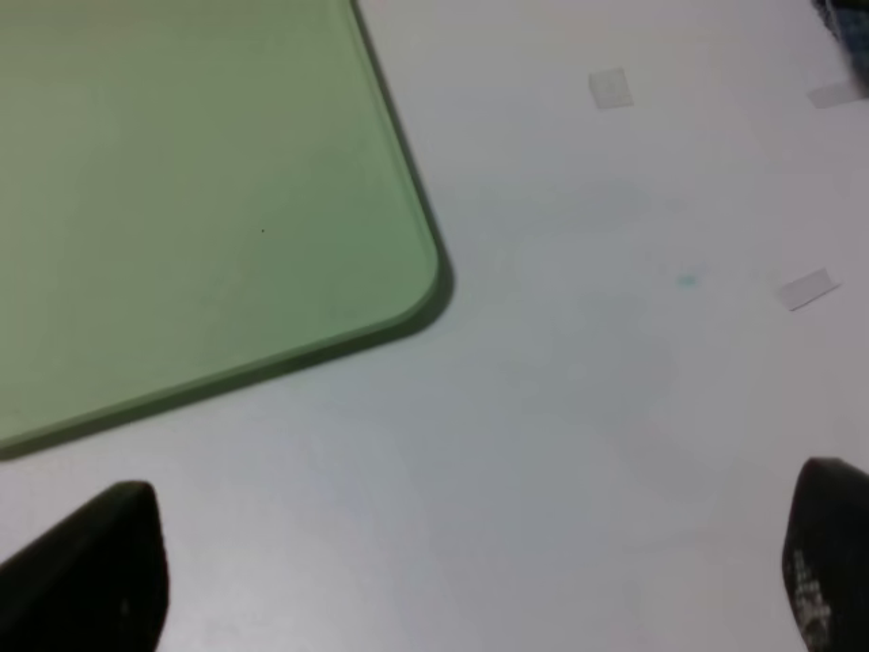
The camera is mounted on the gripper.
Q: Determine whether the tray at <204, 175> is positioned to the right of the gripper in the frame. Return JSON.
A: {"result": false}
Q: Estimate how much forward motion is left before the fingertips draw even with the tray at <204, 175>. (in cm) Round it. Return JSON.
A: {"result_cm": 27}
